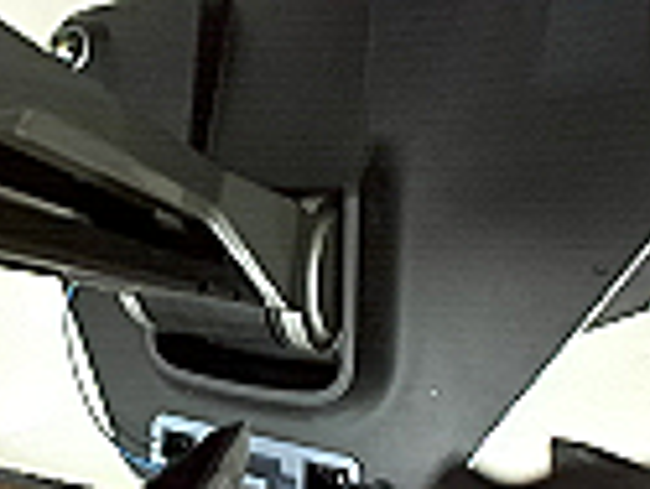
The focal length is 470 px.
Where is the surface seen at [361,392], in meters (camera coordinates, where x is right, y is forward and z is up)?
(0.029, 0.377, -0.119)

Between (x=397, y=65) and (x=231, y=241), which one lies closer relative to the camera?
(x=231, y=241)

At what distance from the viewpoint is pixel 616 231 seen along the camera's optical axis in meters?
0.335

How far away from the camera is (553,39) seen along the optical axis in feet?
1.176

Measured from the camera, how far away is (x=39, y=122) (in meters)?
0.157

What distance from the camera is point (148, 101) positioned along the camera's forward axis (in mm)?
500

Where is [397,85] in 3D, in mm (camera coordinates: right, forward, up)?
(61, 392, 133)

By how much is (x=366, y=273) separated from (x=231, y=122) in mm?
232

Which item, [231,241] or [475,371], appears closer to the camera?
[231,241]

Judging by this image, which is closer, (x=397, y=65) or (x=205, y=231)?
(x=205, y=231)

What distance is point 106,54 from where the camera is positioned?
1.732 ft

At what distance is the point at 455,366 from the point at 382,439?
0.083 meters

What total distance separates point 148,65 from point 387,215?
319mm

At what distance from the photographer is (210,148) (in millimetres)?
496

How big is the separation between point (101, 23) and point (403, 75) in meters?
0.365

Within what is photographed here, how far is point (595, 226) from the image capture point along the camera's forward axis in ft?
1.115

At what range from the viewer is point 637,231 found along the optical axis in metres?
0.331

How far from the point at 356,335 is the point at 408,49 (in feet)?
0.788

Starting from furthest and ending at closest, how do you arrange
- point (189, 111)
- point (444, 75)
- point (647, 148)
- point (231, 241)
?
point (189, 111) > point (444, 75) > point (647, 148) > point (231, 241)

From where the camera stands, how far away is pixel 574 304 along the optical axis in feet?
1.110

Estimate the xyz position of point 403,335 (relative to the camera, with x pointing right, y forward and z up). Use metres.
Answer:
(0.061, 0.369, -0.072)

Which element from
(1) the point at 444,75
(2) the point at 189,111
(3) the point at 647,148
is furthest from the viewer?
(2) the point at 189,111

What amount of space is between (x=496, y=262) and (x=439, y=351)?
0.080 metres
